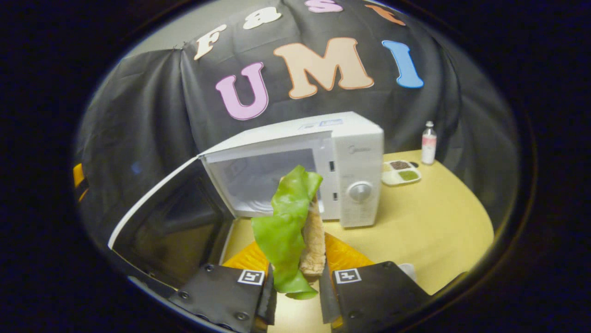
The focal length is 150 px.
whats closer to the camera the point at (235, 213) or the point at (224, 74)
point at (235, 213)
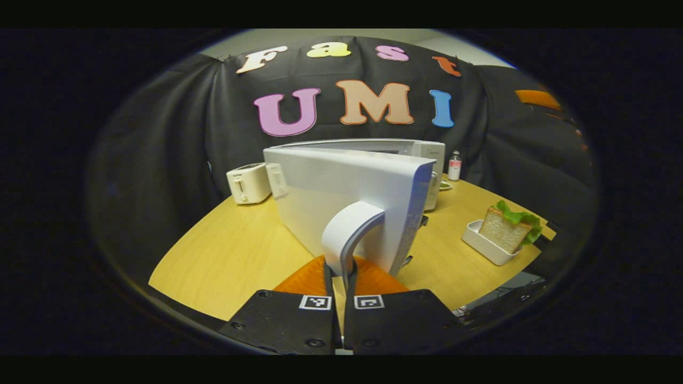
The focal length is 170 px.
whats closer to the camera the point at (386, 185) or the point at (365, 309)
point at (365, 309)
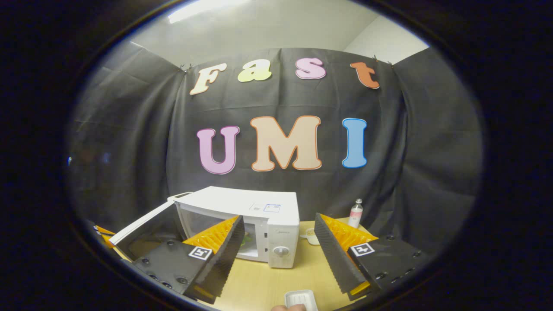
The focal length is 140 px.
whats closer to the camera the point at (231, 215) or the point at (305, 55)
point at (231, 215)
